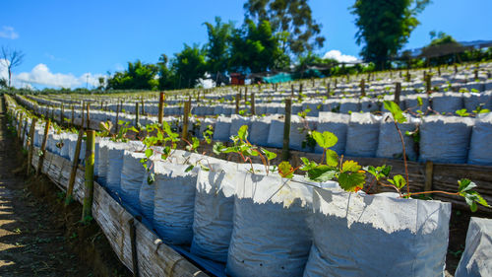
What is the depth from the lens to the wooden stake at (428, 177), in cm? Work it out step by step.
Edges: (429, 161), (427, 190)
Physical size parallel to the image plane ≈ 32.5 cm
Size in the image = √((429 − 427)² + (190 − 161)²) = 29 px
Focal length ≈ 270 px
Depth = focal length × physical size / size in the image = 270 × 32.5 / 29 = 302.6 cm
